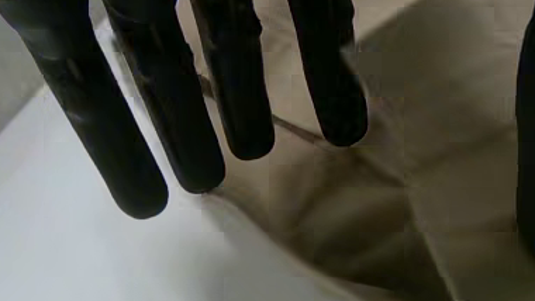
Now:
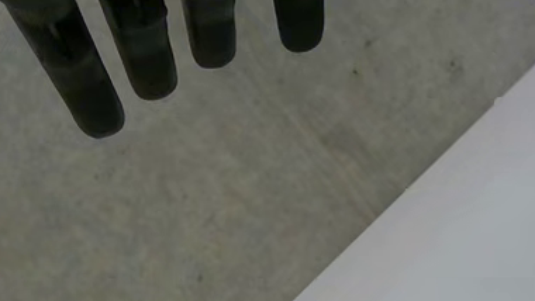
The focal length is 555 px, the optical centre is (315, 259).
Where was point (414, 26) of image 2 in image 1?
out of view
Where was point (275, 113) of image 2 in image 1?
out of view
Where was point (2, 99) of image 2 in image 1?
out of view
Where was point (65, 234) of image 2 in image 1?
out of view
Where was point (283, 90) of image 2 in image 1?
out of view
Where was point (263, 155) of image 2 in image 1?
out of view
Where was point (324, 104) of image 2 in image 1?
out of view
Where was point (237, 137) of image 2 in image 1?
out of view
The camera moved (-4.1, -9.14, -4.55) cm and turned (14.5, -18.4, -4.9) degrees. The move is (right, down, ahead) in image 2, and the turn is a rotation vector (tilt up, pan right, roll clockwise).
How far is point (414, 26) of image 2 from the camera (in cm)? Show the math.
Same point in image 1: out of view, so can't triangulate
Estimated depth ≈ 69.5 cm
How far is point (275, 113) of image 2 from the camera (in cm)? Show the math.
Same point in image 1: out of view, so can't triangulate
Estimated depth ≈ 65.7 cm
